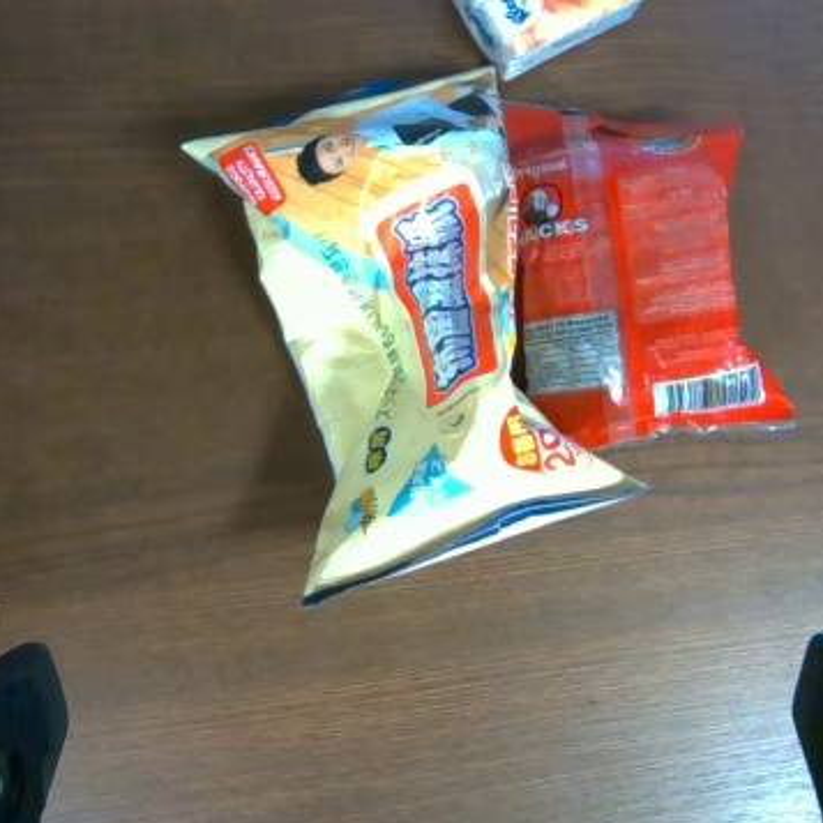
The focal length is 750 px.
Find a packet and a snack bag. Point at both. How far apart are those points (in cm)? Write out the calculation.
Packet: pixel (538, 35), depth: about 32.8 cm
Snack bag: pixel (370, 183), depth: about 28.4 cm
Difference in the image plane: about 10.5 cm
Depth difference = 32.8 - 28.4 = 4.4 cm
Total distance = sqrt(difference in the image plane^2 + depth difference^2) = sqrt(10.5^2 + 4.4^2) = 11.4 cm
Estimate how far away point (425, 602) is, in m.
0.325
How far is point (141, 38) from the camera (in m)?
0.334
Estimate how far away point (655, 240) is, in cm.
30.0
